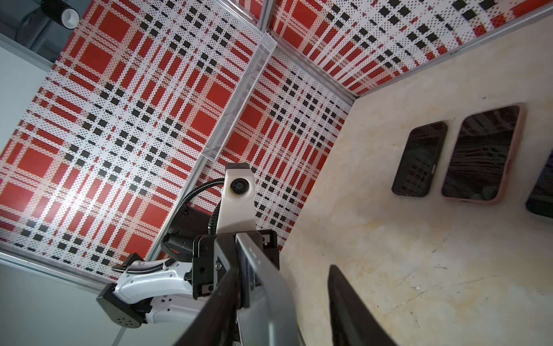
Query: For alignment with the phone at (425, 141), what lateral step should the arm take, in cm? Use signs: + is left.
Result: -30.0
Query: Is the phone at (425, 141) beyond where the jaws end up after a 51 cm advance along their pointing direction? True or false?
Result: false
